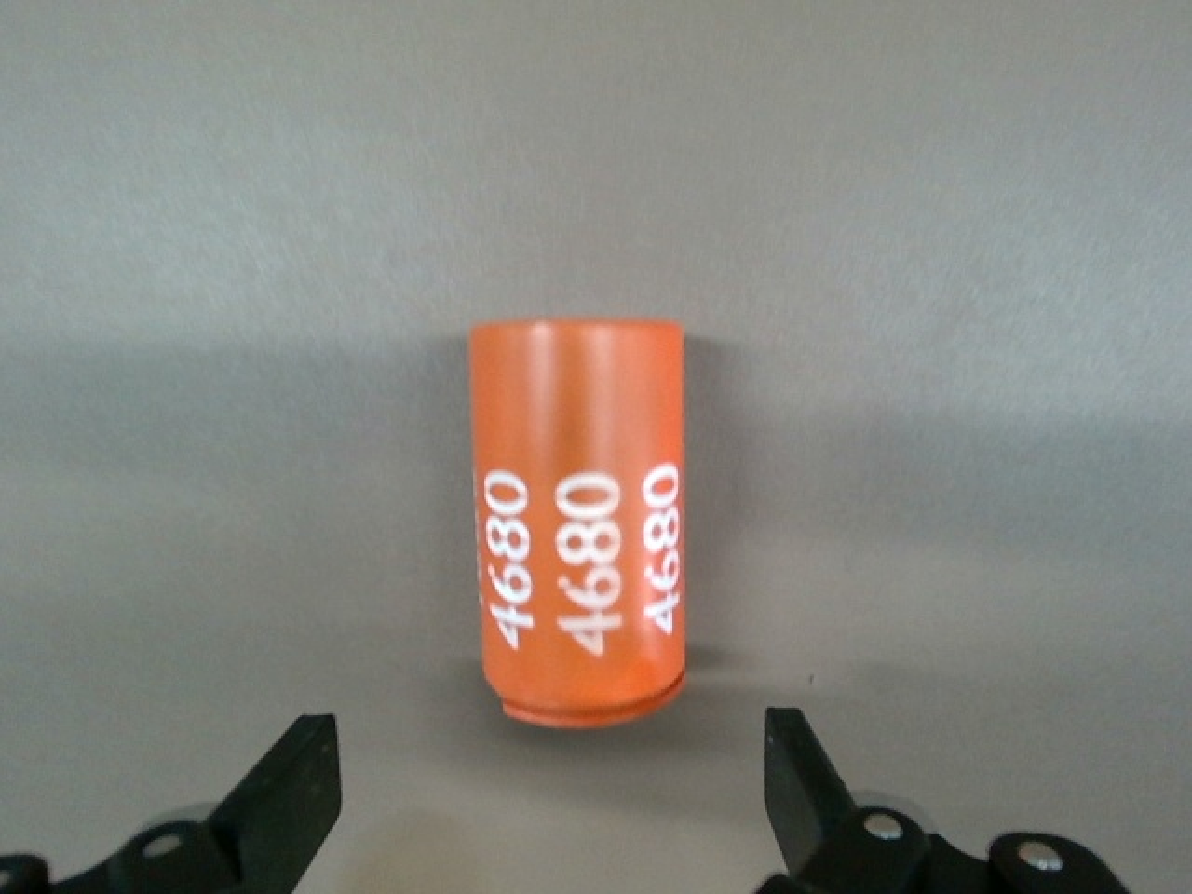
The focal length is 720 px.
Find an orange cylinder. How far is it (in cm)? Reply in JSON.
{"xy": [578, 399], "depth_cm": 13.9}
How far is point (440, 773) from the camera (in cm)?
19.1
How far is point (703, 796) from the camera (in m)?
0.189
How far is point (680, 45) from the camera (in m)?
0.163
